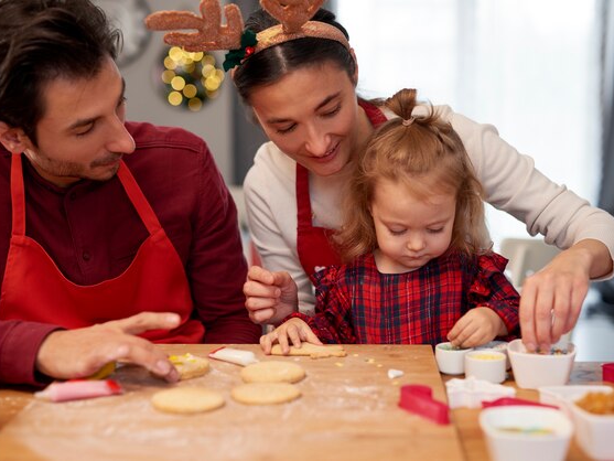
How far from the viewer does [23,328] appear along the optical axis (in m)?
1.33

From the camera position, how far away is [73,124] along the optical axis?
155 cm

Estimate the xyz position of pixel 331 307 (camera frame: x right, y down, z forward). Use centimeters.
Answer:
(5, 16, 171)

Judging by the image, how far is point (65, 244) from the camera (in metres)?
1.69

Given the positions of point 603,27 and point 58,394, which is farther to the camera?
point 603,27

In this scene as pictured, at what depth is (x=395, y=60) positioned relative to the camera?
5.15 meters

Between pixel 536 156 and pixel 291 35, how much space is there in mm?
3815

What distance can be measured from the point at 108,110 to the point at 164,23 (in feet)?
0.65

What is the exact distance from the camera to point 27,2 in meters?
1.55

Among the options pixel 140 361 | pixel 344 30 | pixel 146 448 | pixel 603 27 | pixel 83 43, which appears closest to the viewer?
pixel 146 448

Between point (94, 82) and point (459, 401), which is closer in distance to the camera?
point (459, 401)

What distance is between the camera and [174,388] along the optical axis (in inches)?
48.1

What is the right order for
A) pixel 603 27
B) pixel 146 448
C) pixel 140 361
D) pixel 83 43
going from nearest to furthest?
pixel 146 448 → pixel 140 361 → pixel 83 43 → pixel 603 27

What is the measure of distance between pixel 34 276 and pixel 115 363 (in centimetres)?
40

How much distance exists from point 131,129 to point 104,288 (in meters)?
0.39

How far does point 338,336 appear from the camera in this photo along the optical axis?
1.69 meters

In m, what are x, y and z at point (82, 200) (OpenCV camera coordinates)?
(-0.47, -0.06, 1.71)

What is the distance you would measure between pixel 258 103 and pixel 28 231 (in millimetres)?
542

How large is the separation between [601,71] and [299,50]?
157 inches

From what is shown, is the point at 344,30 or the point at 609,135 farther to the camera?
the point at 609,135

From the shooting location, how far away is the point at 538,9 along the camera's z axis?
16.5 feet

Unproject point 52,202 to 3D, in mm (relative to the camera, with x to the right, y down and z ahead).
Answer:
(-527, -58, 1693)

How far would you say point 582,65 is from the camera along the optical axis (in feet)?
16.8
